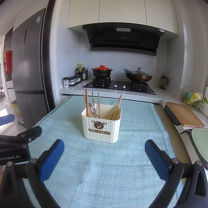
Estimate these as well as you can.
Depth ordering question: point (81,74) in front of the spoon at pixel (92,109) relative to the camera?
no
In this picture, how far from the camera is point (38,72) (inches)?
34.3
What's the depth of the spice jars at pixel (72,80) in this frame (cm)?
105.2
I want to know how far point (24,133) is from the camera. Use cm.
10.1
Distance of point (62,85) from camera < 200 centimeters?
yes
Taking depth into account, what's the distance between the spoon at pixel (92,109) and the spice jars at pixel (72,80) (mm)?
711
